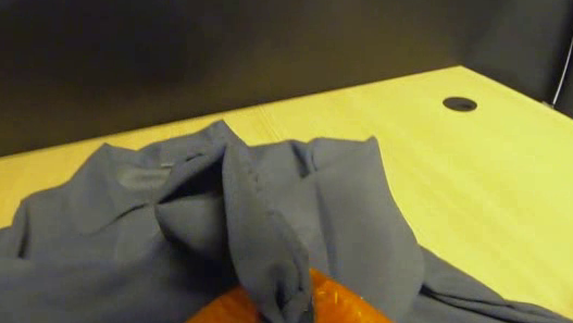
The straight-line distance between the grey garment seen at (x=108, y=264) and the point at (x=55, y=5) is 30.8 cm.
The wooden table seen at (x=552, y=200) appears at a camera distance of 28.9 cm.
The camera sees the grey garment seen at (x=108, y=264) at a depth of 24.5 cm.
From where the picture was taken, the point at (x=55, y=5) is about 28.5 cm away.
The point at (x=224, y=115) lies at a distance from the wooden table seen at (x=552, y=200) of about 43.2 cm.
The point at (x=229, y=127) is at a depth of 45.2 cm.
